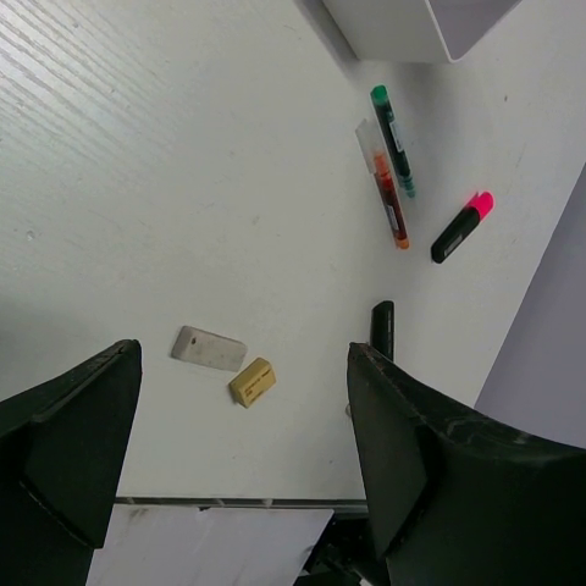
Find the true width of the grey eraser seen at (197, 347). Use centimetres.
2.3 cm
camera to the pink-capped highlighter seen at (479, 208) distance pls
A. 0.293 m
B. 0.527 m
B.
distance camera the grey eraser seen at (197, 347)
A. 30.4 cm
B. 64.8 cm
A.
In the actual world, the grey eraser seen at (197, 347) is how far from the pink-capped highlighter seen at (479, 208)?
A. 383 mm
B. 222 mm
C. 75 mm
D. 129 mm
A.
